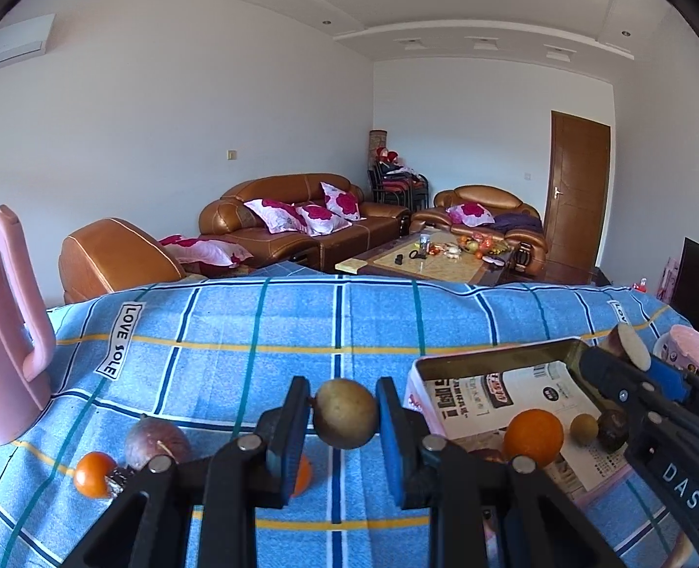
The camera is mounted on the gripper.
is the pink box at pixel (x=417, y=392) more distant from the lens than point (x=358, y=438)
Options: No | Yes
Yes
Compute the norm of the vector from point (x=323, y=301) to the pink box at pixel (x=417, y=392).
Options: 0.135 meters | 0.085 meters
0.135 meters
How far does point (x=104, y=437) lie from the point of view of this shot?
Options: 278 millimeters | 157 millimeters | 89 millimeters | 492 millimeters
157 millimeters
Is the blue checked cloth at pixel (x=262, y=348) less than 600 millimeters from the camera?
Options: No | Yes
Yes
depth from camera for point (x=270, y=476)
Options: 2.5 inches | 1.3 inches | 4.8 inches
2.5 inches
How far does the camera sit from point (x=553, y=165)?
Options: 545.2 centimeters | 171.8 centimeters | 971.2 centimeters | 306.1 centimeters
306.1 centimeters
